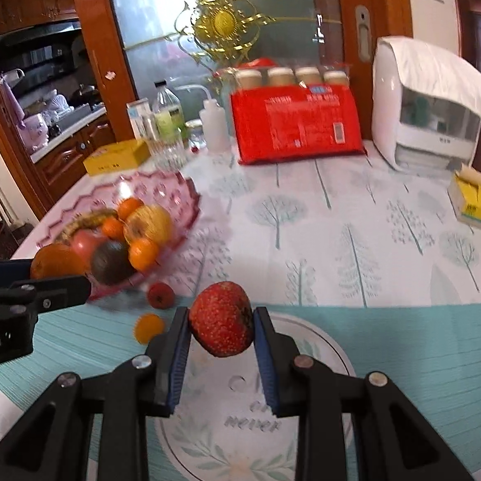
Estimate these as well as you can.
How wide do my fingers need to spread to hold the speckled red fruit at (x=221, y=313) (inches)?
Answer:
1 inch.
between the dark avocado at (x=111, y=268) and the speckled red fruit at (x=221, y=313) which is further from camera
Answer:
The dark avocado.
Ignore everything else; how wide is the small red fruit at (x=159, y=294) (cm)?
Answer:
3 centimeters.
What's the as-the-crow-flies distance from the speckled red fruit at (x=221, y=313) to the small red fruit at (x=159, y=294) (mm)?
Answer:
200 millimeters.
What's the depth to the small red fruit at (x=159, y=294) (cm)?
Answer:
29 centimeters.
